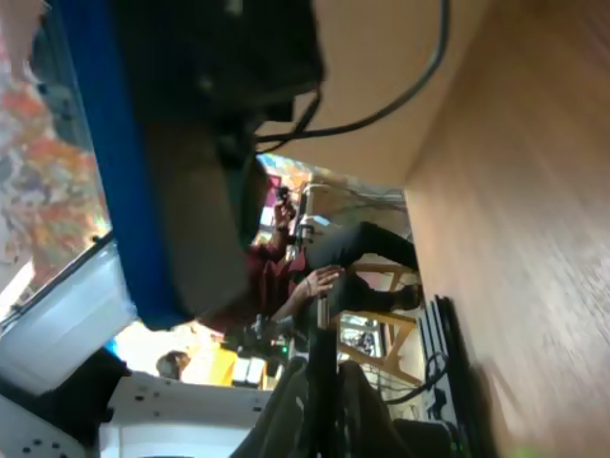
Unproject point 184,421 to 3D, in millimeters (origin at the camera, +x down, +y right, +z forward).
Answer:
(159, -99, 348)

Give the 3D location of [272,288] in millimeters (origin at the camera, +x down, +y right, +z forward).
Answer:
(256, -137, 1810)

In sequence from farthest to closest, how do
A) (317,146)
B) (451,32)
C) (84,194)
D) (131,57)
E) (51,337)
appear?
(84,194) > (317,146) > (451,32) > (51,337) > (131,57)

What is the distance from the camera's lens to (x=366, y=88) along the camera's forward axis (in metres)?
0.728

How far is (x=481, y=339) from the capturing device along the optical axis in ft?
1.504

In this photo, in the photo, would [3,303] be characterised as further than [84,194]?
Yes

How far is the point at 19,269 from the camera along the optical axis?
133.47 inches

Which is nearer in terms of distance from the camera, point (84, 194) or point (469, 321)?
point (469, 321)

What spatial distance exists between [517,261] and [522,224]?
4.0 centimetres

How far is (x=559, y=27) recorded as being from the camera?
0.434 meters

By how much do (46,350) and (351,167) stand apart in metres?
0.641

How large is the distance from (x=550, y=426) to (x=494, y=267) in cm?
17.9

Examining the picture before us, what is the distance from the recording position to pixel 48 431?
0.326 meters

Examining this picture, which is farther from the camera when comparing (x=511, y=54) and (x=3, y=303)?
(x=3, y=303)

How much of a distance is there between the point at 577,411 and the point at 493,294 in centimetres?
16.2

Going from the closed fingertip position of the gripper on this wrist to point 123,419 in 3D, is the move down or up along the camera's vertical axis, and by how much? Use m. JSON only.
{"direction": "down", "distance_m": 0.119}

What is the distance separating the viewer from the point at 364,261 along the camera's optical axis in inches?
74.15

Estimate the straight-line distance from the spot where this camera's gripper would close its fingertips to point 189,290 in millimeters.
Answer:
44

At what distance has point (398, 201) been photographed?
8.324 ft

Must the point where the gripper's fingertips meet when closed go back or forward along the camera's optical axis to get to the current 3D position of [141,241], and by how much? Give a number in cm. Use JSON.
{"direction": "back", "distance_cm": 3.3}

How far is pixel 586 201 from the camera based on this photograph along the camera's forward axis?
34.4 centimetres

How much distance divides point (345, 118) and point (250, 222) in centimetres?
55.5

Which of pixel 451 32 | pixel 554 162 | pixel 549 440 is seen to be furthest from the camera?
pixel 451 32

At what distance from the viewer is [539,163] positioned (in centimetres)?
41.9

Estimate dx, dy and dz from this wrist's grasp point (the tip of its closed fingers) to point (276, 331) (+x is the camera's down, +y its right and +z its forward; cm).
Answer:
(36.7, -11.6, 154.3)

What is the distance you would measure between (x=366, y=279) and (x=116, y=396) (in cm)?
159.1

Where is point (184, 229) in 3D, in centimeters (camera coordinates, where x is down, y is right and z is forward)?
(0.0, -2.1, 7.3)
